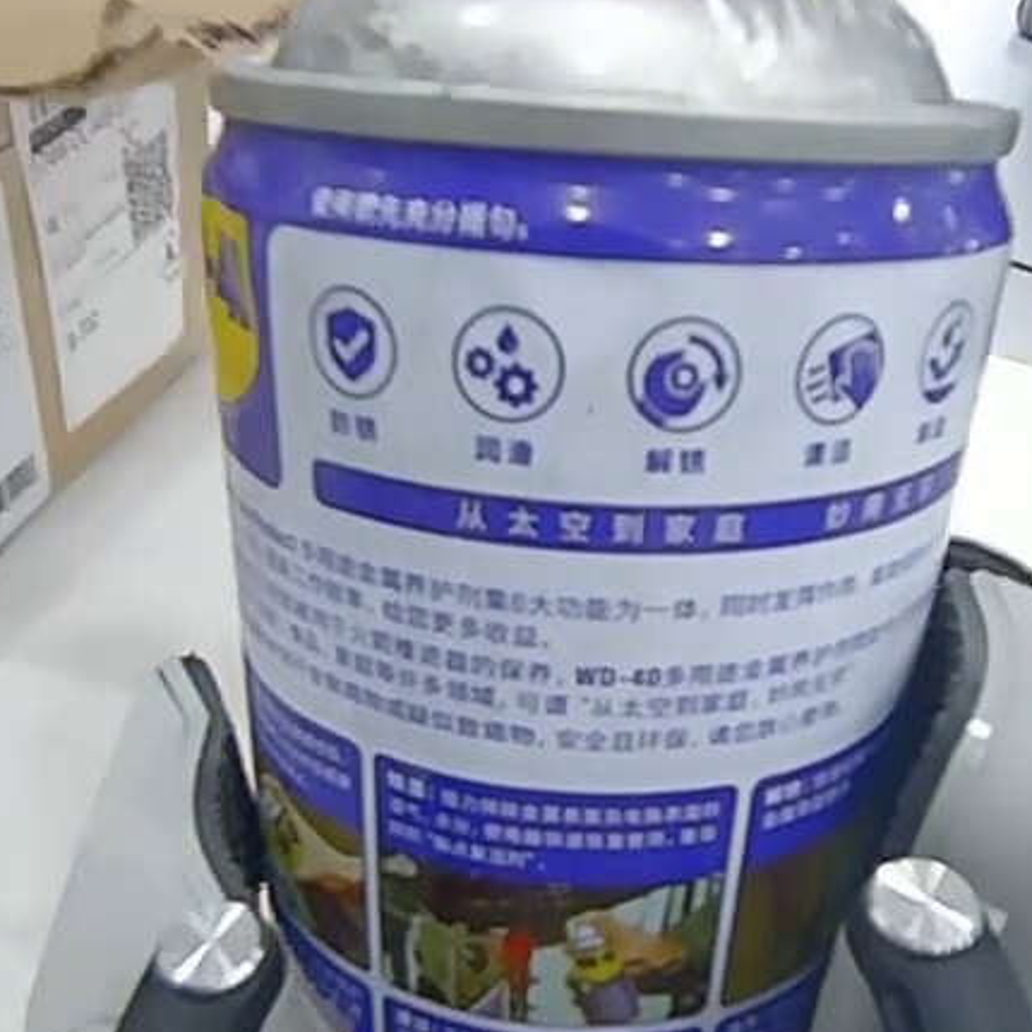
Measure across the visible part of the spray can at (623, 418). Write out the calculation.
Actual size ≈ 5.4 cm
Opposite edges: (222, 400), (965, 435)
Apparent size = √((965 − 222)² + (435 − 400)²) = 744 px
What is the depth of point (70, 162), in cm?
30.1
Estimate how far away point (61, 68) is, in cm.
13.2
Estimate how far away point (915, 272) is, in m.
0.072
